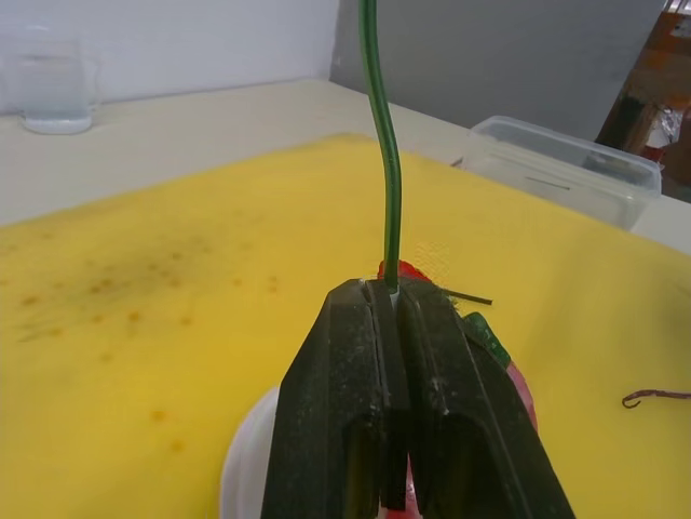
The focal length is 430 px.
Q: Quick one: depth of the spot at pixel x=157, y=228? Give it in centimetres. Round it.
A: 31 cm.
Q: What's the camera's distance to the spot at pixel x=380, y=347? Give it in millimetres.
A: 66 mm.
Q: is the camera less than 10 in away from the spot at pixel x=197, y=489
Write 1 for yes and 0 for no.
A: 1
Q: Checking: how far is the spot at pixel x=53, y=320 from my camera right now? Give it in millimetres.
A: 230 mm.
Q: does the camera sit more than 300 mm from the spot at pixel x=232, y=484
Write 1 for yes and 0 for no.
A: 0
